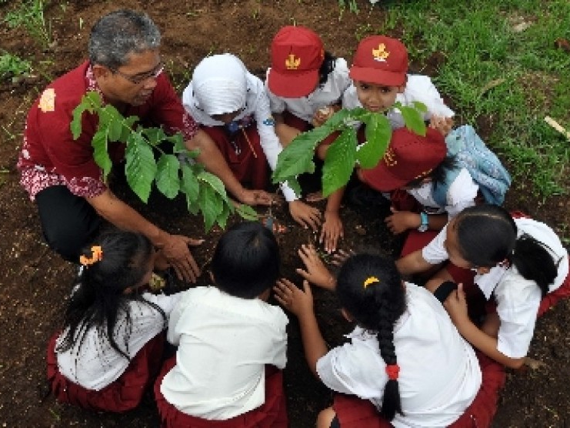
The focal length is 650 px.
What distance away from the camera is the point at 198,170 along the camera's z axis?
2.34 metres

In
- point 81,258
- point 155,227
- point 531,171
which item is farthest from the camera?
point 531,171

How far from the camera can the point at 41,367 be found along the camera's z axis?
3.00 meters

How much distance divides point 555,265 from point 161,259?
180 cm

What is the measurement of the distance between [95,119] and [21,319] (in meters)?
1.11

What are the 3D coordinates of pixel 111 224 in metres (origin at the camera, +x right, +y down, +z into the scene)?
(-0.90, 0.05, 3.36)

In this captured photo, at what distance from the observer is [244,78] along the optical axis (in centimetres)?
318

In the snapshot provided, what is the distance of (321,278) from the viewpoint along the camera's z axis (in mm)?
3183

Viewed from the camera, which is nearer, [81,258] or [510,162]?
[81,258]

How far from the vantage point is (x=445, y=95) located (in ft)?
13.0

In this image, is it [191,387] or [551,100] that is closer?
[191,387]

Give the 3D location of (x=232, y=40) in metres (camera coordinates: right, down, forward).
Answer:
(-0.34, -1.13, 4.22)

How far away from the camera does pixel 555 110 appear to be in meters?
3.88

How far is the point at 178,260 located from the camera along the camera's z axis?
3.16 m

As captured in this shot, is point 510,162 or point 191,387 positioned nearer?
point 191,387

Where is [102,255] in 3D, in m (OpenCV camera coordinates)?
(-0.68, 0.16, 2.43)

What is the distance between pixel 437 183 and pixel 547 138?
1.16 metres

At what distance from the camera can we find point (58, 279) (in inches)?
128

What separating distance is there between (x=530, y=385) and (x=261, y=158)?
5.83 ft

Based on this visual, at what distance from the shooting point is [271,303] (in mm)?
3187

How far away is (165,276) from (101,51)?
3.90ft

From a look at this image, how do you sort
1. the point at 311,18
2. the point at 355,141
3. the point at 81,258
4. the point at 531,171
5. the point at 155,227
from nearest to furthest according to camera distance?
1. the point at 355,141
2. the point at 81,258
3. the point at 155,227
4. the point at 531,171
5. the point at 311,18

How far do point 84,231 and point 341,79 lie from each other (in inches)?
60.9
